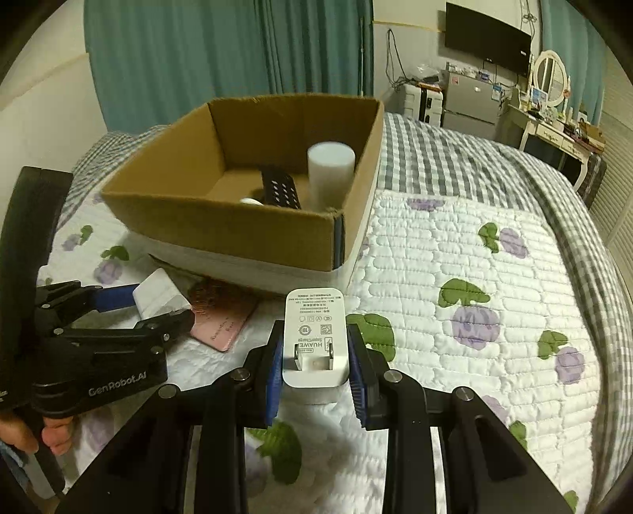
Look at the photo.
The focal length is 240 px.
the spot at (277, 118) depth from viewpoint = 24 centimetres.
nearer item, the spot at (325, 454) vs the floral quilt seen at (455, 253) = The spot at (325, 454).
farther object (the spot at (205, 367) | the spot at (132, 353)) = The spot at (205, 367).
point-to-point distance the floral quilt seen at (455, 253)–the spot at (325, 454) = 20 centimetres.
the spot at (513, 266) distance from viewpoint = 19 centimetres.
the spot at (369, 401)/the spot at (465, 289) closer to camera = The spot at (369, 401).
